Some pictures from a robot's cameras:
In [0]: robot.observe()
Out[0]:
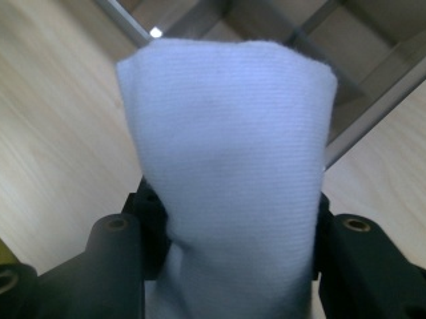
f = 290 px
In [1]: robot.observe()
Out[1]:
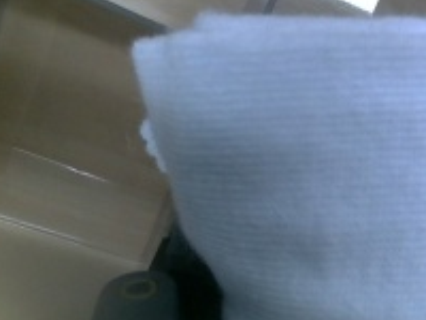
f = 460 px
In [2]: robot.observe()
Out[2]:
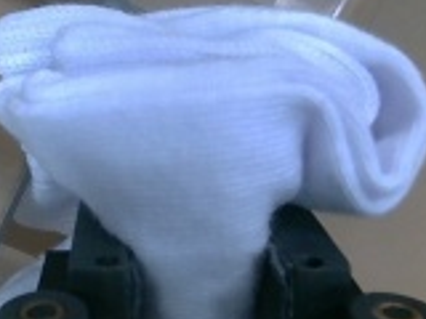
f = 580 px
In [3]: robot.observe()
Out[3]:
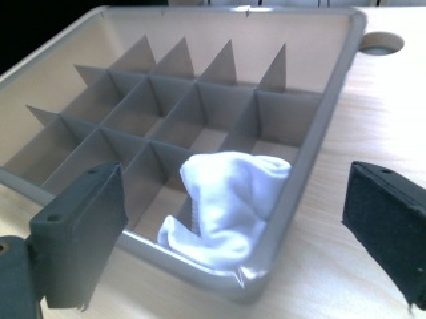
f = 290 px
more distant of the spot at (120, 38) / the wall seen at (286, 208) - The spot at (120, 38)
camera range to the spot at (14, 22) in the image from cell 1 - 0.130 metres
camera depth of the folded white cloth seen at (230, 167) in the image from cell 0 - 0.066 metres
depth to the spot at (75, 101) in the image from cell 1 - 0.135 metres
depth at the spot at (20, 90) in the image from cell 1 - 0.135 metres
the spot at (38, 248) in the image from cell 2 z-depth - 0.152 metres
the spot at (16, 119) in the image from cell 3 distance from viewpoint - 0.296 metres
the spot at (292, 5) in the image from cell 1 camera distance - 0.129 metres
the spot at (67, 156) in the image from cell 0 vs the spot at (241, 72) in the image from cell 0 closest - The spot at (241, 72) in the image from cell 0
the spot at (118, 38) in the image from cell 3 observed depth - 0.366 metres
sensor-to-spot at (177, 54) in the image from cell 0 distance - 0.062 metres
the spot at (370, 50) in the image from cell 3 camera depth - 0.323 metres
